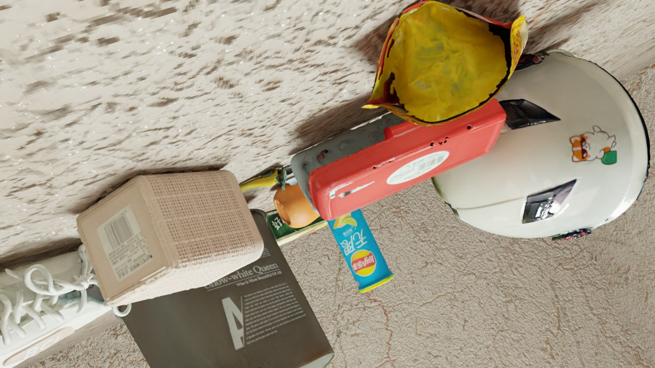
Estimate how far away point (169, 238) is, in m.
0.34
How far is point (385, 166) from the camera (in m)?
0.43
